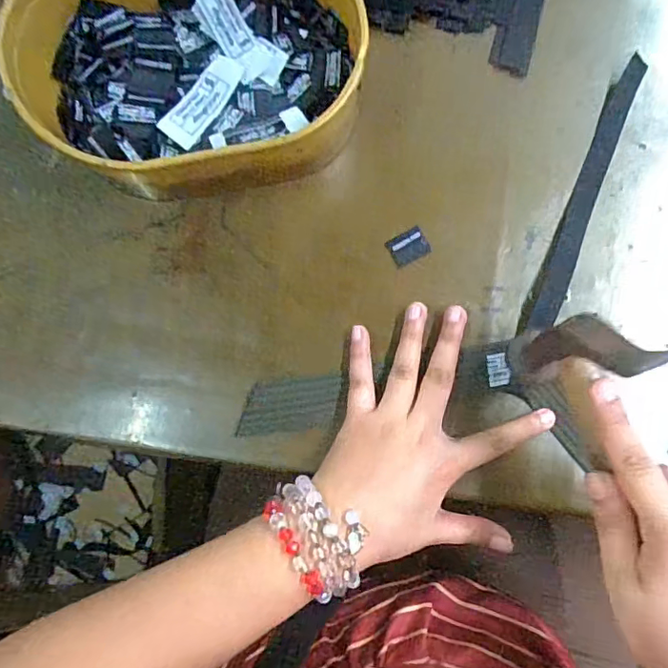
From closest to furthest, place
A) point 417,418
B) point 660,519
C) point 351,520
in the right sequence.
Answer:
1. point 660,519
2. point 351,520
3. point 417,418

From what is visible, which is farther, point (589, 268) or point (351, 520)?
point (589, 268)

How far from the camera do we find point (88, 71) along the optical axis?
366 millimetres

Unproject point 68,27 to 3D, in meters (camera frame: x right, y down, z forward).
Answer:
(-0.141, -0.165, 0.351)

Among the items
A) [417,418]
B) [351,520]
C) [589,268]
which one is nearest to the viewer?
[351,520]

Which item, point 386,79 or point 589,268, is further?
point 386,79

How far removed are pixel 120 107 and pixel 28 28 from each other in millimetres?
50

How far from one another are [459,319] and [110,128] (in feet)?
0.752

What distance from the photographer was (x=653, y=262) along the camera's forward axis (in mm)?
341

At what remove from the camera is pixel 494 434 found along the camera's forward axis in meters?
0.318

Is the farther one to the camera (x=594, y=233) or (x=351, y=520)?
(x=594, y=233)

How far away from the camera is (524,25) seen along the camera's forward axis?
377 millimetres

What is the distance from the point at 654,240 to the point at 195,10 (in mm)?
318

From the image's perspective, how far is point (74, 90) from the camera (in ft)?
1.194

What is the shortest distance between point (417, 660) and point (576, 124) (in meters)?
0.373

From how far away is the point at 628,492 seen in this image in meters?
0.223

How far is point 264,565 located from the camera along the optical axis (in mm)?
273

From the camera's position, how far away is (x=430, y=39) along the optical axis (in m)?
0.381

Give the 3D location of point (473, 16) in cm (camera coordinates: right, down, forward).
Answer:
(9.7, -20.7, 37.8)

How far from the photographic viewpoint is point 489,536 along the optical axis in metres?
0.309

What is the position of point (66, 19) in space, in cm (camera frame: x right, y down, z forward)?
(-14.1, -16.8, 34.9)

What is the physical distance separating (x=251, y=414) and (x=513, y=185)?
229 millimetres
